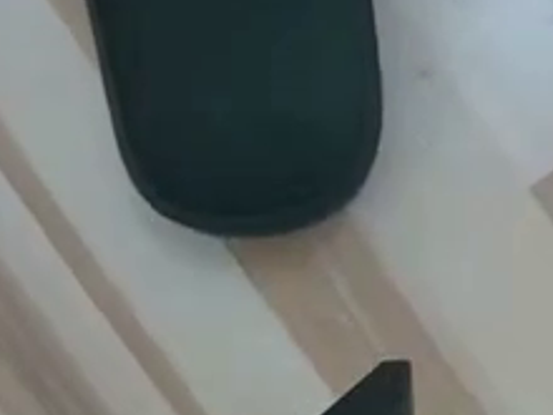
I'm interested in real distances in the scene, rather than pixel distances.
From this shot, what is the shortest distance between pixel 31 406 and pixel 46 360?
0.015m

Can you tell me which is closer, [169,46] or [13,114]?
[169,46]

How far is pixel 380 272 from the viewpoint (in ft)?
0.861

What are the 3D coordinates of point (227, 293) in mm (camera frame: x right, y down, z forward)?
(-14, 28, 269)

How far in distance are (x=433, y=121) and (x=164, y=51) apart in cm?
8.6

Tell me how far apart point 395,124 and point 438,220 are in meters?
0.034

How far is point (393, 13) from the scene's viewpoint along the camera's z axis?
26.7cm

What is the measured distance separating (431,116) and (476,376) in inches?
3.38

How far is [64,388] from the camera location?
27.5 centimetres

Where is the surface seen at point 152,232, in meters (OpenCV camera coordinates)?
(-0.038, 0.008, 0.274)

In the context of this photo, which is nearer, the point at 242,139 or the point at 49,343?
the point at 242,139

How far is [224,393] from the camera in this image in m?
0.268

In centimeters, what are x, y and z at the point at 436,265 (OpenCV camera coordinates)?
(5.2, 1.9, 26.0)

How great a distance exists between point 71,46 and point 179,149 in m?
0.066

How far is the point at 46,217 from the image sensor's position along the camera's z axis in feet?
0.918

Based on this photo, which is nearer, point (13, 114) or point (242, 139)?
point (242, 139)

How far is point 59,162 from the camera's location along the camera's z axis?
0.280 meters

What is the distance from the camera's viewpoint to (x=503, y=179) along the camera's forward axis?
10.17 inches

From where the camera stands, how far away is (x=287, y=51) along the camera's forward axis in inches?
9.34

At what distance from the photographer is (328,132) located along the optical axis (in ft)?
0.773

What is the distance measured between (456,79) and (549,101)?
0.104 feet
